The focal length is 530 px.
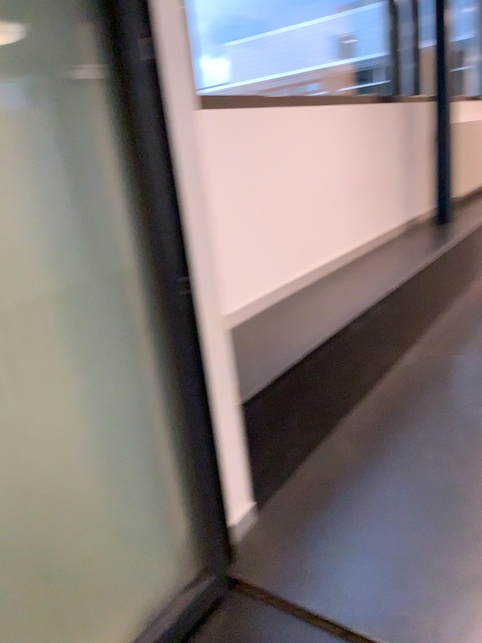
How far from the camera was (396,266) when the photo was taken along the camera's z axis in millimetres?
3697

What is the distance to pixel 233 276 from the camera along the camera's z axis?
293 cm

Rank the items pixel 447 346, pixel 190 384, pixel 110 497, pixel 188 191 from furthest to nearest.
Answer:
pixel 447 346
pixel 188 191
pixel 190 384
pixel 110 497

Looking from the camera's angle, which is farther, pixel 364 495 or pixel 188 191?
pixel 188 191

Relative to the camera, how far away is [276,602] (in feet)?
5.49

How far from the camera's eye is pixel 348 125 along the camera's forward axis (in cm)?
397

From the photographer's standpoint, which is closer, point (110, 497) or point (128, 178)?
point (128, 178)

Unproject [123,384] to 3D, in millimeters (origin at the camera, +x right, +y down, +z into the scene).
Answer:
(-336, 201, 1536)

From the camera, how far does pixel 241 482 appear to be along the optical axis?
6.80 ft

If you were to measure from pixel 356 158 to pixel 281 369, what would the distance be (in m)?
2.42

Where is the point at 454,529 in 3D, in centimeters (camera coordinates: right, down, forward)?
(76, 76, 188)

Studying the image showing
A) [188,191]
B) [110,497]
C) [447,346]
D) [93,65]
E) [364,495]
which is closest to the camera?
[93,65]

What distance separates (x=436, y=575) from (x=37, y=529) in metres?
1.22

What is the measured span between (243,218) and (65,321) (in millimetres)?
1768

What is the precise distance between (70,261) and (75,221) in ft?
0.34

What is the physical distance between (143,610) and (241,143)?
2242 mm

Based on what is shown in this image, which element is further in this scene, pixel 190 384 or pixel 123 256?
pixel 190 384

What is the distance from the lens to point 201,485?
1755 mm

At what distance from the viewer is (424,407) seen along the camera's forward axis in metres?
2.70

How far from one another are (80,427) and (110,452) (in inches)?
5.7

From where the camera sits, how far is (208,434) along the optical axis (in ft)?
6.29

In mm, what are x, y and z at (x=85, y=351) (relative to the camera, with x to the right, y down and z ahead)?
(-411, 99, 1418)

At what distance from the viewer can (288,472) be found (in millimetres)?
2309
